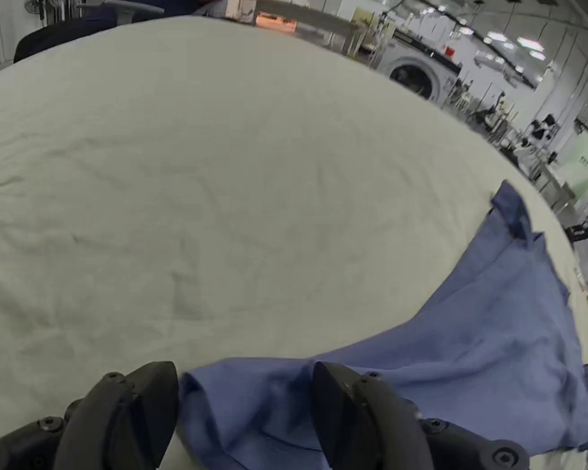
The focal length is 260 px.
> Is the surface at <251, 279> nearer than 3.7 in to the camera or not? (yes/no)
No.
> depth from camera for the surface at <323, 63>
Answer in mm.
565 mm.
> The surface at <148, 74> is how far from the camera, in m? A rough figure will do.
0.27 m.
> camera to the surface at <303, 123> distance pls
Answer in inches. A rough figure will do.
11 in.
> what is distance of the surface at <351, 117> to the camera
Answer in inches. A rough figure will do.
14 in.
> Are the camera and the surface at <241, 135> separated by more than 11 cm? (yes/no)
Yes.
